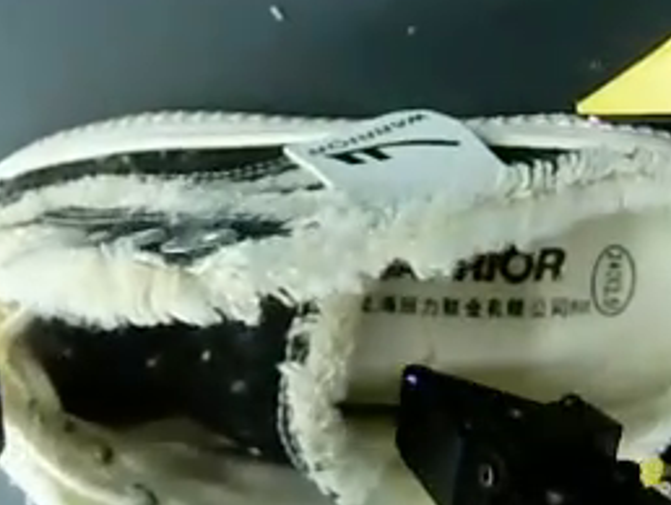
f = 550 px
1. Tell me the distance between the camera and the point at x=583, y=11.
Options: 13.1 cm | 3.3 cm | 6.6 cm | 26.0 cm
13.1 cm
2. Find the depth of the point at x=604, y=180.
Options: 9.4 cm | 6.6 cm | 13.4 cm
9.4 cm
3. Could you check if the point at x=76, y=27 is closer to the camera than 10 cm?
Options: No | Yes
No
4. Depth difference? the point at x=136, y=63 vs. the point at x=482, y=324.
2.6 cm.
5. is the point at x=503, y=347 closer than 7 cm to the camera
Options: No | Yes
No
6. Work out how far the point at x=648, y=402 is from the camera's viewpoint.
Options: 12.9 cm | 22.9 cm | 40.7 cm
12.9 cm
